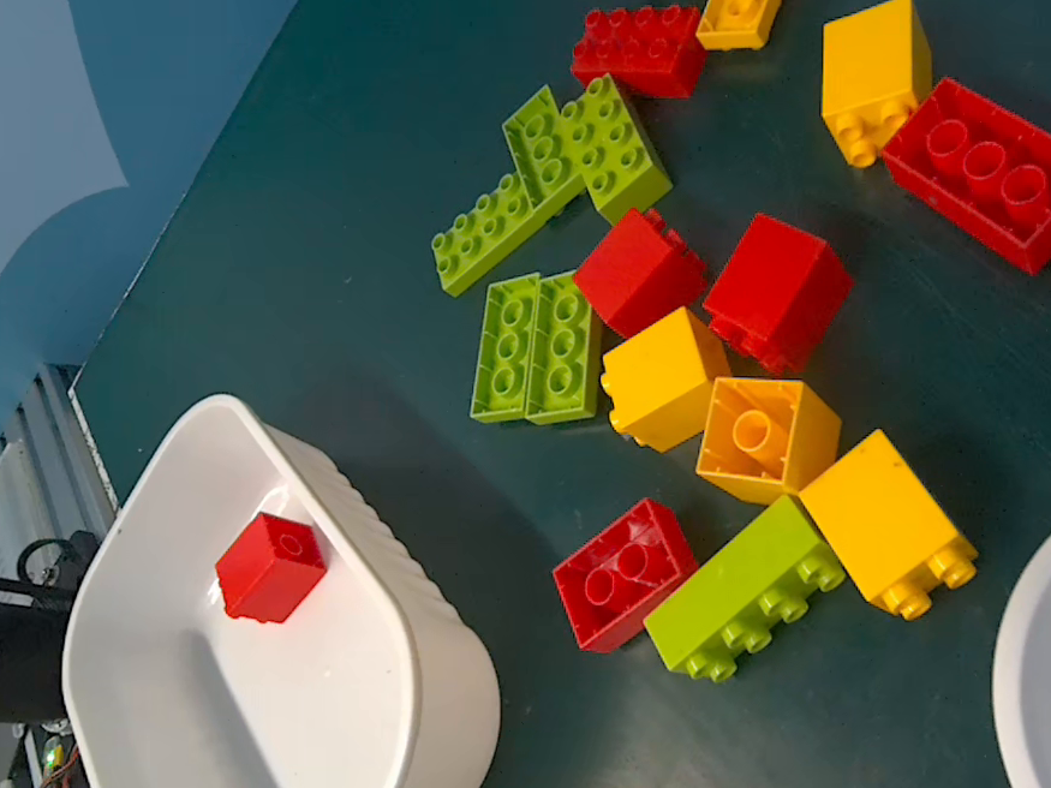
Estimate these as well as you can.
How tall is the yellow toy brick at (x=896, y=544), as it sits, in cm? 3.1
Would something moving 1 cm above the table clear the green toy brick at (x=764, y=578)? no
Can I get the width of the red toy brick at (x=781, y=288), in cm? 4.1
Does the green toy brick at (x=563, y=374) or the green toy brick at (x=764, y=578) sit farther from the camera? green toy brick at (x=563, y=374)
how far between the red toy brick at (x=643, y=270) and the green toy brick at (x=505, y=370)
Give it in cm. 8.8
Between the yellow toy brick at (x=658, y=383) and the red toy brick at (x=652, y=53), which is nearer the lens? yellow toy brick
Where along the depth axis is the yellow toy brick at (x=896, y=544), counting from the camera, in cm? 23.3
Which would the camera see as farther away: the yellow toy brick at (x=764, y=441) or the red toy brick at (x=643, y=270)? red toy brick
